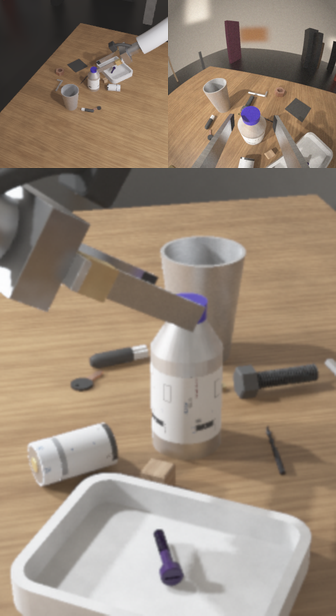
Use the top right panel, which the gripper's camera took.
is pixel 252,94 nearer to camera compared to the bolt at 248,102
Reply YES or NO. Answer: NO
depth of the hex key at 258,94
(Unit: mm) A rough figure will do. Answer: 318
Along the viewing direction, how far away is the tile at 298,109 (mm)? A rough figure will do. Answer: 243
